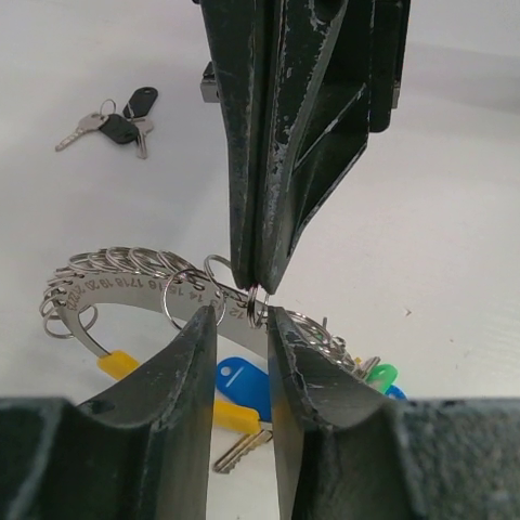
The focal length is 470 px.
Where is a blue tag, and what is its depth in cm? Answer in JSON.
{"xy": [242, 381], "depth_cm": 23.2}
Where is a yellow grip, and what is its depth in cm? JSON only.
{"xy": [235, 417], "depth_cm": 22.5}
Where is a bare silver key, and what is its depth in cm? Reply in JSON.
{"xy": [92, 121], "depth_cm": 39.0}
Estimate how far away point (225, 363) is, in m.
0.236
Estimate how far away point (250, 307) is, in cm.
15.4
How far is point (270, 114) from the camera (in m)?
0.131
